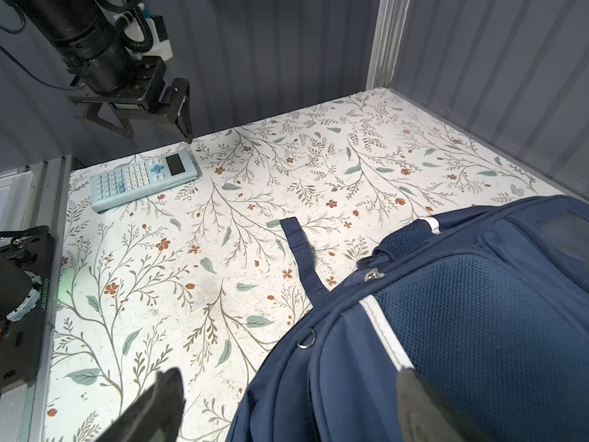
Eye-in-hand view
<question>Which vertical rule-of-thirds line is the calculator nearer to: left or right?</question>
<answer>Left.</answer>
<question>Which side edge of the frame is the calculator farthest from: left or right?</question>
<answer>Right.</answer>
